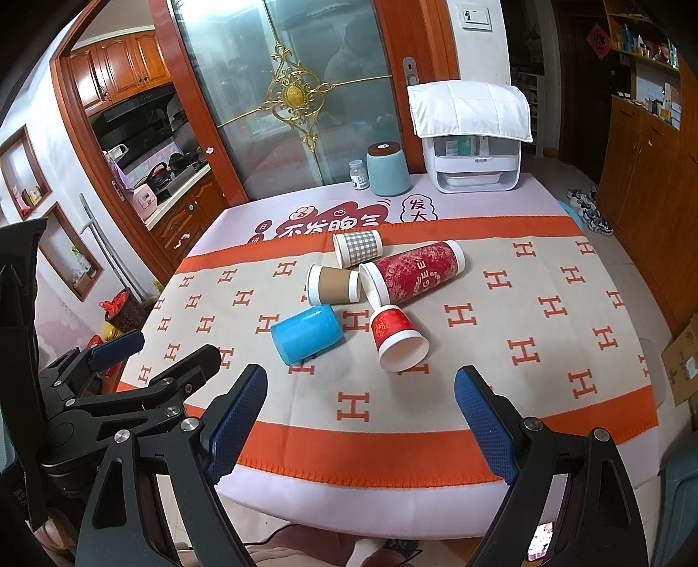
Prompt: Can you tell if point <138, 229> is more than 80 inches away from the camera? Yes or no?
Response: No.

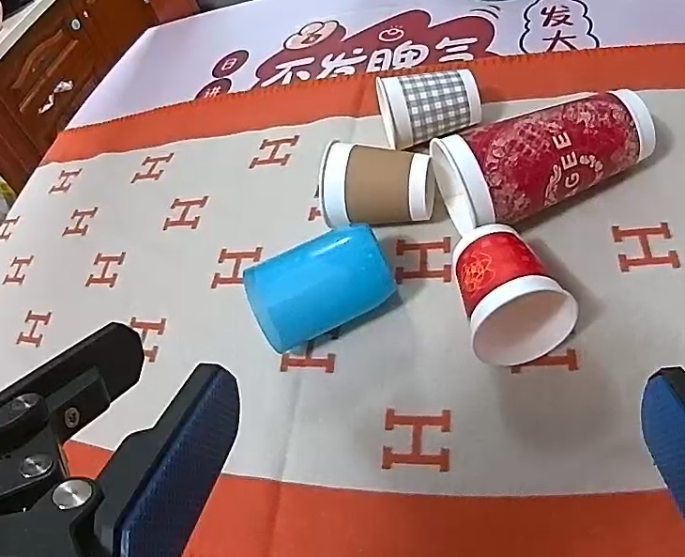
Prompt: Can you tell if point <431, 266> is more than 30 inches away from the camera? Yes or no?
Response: No.

